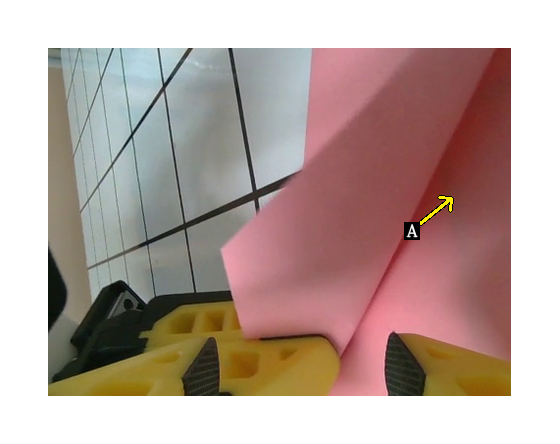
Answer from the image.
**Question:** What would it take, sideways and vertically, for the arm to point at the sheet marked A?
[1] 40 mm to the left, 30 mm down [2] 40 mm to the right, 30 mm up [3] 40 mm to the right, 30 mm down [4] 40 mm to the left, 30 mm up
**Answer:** 2

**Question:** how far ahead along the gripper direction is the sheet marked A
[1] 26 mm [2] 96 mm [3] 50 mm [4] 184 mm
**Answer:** 1

